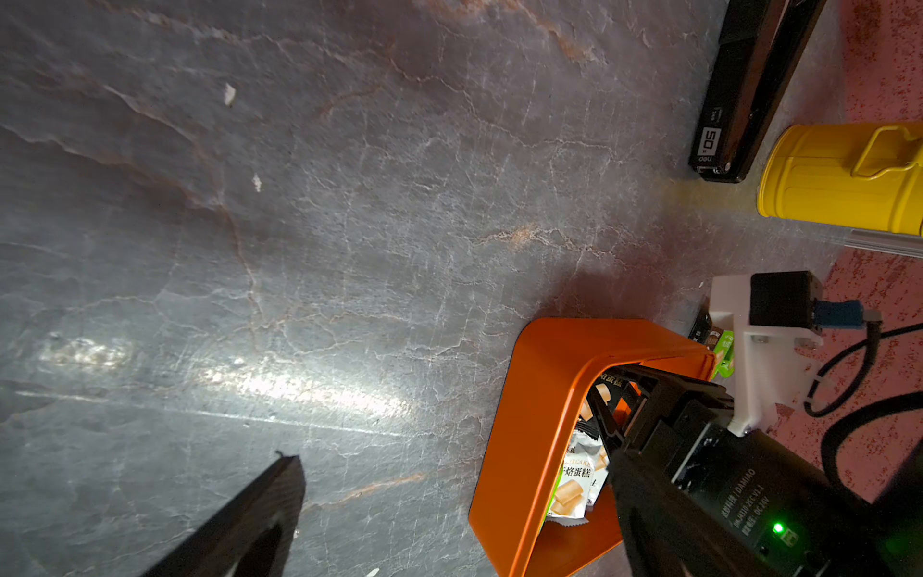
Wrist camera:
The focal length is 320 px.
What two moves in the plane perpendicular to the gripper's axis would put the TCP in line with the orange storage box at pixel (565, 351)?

Right by 6.7 cm / down by 3.8 cm.

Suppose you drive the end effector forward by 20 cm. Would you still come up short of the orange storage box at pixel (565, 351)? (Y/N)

N.

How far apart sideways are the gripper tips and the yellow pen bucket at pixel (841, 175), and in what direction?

Right by 34.9 cm.

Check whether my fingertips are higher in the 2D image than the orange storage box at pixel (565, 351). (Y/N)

N.

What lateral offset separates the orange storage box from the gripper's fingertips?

Right by 6.7 cm.

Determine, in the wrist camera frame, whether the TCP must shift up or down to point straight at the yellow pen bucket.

Up.

